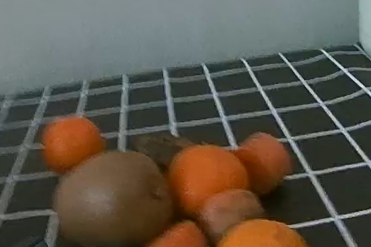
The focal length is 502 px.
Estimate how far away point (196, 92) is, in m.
0.430
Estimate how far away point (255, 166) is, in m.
0.272
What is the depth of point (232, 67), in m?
0.473
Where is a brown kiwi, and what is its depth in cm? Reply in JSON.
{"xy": [114, 200], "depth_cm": 22.2}
